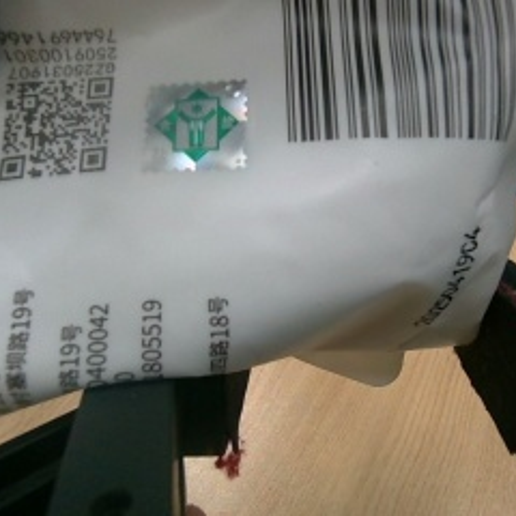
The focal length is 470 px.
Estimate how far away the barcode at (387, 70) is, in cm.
6.0
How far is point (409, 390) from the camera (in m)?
0.205
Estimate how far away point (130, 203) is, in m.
0.058
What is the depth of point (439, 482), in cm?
17.0
